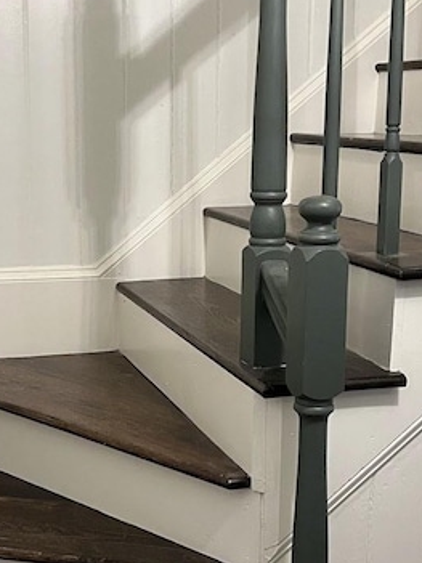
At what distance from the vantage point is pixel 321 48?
268cm

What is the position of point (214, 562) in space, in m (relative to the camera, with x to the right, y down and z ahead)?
(0.01, 0.51, 1.85)

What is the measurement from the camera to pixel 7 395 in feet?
7.23

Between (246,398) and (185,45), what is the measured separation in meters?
1.14

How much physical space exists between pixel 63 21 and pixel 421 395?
4.20 feet

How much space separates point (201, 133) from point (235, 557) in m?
1.18

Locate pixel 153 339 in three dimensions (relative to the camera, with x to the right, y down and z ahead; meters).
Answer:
(-0.13, 0.13, 2.30)

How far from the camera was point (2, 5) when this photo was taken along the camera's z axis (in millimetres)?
2418

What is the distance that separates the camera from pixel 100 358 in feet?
8.37

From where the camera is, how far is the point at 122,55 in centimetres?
253

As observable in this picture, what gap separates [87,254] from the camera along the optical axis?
258 cm

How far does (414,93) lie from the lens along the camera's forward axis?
2.63 metres

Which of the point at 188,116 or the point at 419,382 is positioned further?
the point at 188,116

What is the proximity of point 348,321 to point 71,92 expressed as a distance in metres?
0.98

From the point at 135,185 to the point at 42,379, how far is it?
56 centimetres

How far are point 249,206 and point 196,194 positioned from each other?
14cm

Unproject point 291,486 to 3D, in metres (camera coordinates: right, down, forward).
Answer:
(0.14, 0.36, 1.77)

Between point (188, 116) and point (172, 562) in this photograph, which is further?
point (188, 116)

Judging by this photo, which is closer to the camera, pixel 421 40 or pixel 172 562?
pixel 172 562

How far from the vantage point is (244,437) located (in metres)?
1.79

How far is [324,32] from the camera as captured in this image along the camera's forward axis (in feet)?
8.81
